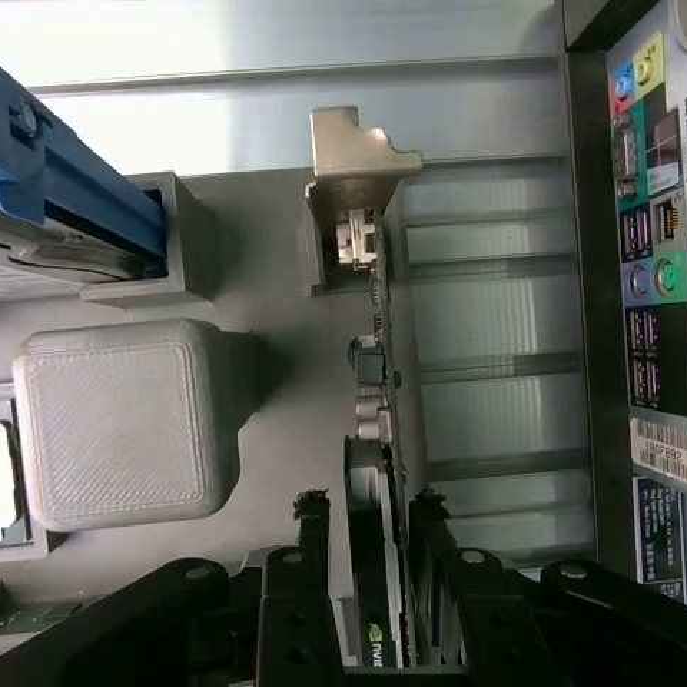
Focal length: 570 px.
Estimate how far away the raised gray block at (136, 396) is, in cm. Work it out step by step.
True span ≈ 2.8 cm
Opposite edges: (129, 324), (149, 522)
Span in the image = √((149 - 129)² + (522 - 324)²) = 199 px
Depth = focal length × true span / span in the image = 570 × 2.8 / 199 = 8.0 cm
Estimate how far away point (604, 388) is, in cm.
21.1
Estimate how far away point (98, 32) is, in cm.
21.7
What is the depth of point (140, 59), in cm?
21.8
